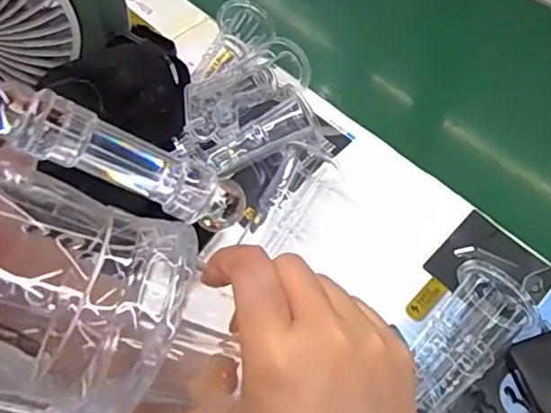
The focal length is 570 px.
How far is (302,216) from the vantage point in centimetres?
52.0

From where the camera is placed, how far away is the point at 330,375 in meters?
0.218

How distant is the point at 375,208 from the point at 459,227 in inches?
3.08

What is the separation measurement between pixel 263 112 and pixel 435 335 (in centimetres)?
25.1

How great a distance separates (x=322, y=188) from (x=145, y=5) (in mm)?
358

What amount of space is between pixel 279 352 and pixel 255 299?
0.072 feet

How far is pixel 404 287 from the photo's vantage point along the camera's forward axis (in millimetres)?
491

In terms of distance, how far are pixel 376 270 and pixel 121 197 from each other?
0.325 m

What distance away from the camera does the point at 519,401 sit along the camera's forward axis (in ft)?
1.438

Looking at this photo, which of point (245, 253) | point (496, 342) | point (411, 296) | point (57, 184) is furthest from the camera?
point (411, 296)

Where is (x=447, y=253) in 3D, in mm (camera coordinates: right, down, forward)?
(152, 41, 499)

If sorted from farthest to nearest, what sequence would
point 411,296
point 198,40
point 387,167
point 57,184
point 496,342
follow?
point 198,40, point 387,167, point 411,296, point 496,342, point 57,184

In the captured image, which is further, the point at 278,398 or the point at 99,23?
the point at 99,23

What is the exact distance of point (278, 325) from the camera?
220 mm

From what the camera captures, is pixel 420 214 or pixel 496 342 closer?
pixel 496 342

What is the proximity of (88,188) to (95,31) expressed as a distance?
409mm

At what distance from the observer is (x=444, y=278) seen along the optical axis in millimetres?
489

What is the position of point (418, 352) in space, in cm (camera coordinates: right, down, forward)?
(10.8, 10.9, 42.9)

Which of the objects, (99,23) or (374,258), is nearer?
(374,258)

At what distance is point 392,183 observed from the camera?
54.9 centimetres

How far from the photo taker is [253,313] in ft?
0.725

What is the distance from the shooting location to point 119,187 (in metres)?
0.215

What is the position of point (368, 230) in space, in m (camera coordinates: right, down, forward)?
(0.086, 0.022, 0.523)
